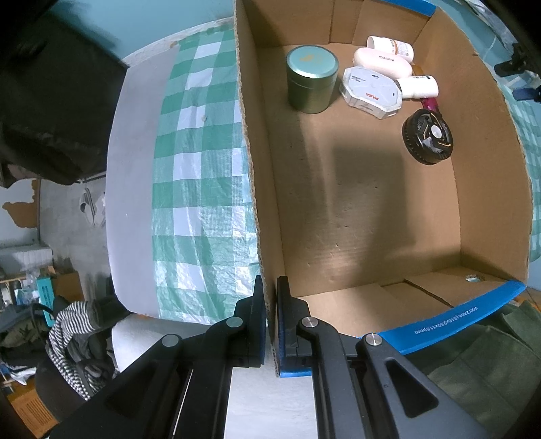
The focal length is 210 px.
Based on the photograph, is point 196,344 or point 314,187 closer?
point 196,344

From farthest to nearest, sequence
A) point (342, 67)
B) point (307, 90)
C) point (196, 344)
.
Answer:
point (342, 67), point (307, 90), point (196, 344)

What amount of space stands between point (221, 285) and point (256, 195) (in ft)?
0.474

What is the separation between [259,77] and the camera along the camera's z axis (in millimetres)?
190

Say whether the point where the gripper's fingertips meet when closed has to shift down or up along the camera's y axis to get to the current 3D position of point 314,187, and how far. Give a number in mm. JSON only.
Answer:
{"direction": "up", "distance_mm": 72}

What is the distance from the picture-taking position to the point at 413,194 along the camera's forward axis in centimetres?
18.1

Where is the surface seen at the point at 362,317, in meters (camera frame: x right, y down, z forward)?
(0.071, 0.070, 0.139)

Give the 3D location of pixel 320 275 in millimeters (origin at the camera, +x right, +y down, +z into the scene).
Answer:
(49, 47, 194)

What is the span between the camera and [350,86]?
0.531ft

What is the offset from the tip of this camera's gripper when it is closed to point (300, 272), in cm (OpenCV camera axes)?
(3.0, 0.9, 6.5)

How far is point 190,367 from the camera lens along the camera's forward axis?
0.061 m

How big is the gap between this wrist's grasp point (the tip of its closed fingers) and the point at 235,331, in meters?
0.059

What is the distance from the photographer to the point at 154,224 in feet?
0.710

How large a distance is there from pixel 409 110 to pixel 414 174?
0.266 ft

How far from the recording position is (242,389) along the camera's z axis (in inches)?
14.23

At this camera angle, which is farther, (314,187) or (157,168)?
(157,168)

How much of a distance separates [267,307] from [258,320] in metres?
0.010

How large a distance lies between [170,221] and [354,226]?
19.4 cm

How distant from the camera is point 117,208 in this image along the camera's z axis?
0.734 ft

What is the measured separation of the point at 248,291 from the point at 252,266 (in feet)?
0.088

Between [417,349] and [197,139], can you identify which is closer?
[417,349]

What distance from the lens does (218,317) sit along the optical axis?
21.0 cm

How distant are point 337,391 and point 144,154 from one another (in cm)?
28.2

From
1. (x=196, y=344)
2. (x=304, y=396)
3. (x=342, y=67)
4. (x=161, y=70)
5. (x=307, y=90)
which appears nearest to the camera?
(x=196, y=344)

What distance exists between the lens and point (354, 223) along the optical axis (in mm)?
189

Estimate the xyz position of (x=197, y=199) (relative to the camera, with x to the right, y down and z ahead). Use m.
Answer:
(-0.076, -0.029, 0.208)

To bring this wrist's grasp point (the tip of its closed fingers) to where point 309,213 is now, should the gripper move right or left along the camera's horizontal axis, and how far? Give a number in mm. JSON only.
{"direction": "right", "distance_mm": 37}
